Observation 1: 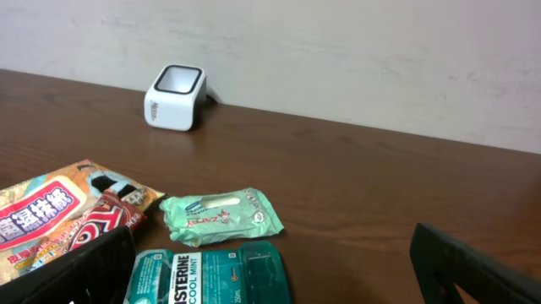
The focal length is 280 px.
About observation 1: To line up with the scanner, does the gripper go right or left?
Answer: Left.
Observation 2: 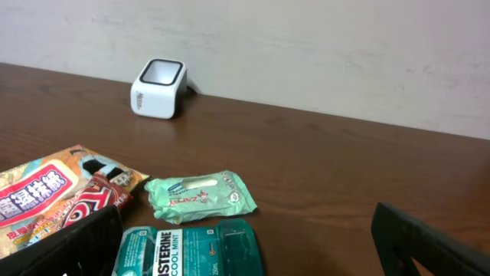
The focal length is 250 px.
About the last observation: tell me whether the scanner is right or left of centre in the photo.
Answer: Left.
